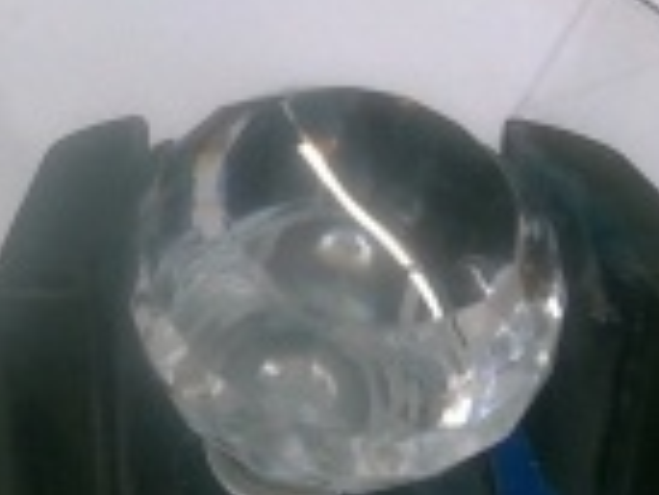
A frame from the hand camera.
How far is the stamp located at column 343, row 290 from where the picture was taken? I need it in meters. About 0.079 m
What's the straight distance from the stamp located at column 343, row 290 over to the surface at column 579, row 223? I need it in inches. About 0.9 in
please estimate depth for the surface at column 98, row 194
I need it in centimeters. About 9.1 cm
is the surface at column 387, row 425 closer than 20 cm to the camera Yes
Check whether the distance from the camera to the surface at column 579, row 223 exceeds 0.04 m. Yes
